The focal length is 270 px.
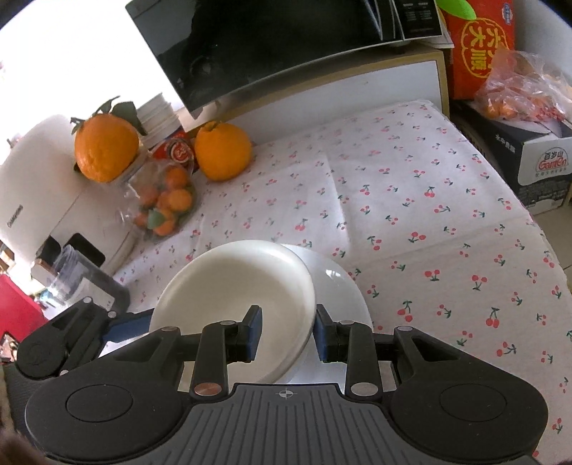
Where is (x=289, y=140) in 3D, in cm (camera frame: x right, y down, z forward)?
(0.3, -18.7, 44.4)

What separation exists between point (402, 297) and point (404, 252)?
0.152 feet

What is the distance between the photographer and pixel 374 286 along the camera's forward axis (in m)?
0.225

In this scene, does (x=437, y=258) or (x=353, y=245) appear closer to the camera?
(x=437, y=258)

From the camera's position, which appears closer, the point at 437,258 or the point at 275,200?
the point at 437,258

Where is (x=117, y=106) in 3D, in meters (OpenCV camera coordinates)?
(-0.244, -0.202, 0.289)

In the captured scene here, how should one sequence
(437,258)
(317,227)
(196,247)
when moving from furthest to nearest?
(196,247) > (317,227) > (437,258)

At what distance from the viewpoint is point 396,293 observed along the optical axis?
8.39 inches

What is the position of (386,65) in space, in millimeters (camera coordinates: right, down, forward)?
(175, -319, 369)

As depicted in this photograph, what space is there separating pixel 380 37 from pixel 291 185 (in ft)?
0.921

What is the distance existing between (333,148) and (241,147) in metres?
0.143

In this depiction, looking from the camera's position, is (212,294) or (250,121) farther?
(250,121)

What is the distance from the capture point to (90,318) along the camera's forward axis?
0.151 metres

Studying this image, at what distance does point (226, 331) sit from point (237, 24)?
412 mm

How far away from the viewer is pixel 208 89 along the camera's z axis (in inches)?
14.30

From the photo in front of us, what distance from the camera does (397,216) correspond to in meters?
0.261

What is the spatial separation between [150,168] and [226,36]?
0.233 meters

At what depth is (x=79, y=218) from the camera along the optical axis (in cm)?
32.5

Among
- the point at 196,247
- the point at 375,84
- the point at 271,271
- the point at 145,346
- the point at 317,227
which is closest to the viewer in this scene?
the point at 145,346

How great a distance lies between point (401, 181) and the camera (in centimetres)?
28.9

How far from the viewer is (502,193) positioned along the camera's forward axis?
21.7 centimetres

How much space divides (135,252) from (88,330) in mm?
310

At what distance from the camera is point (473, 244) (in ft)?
0.673
